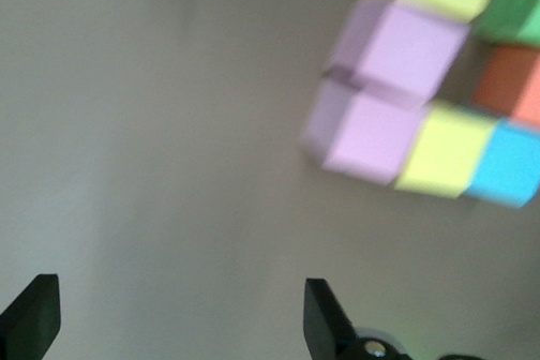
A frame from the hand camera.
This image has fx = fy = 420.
what in-plane offset gets the end effector aligned with the red block located at 511,89 in the wrist cam view
Round it.
right 0.25 meters; up 0.09 meters

what in-plane offset gets the end effector aligned with the lilac-pink block located at 359,135 in the wrist cam view
Round it.
right 0.12 meters; up 0.05 meters

what in-plane offset gets the end effector aligned with the blue block located at 513,162 in the wrist cam view
Round it.
right 0.26 meters; up 0.03 meters

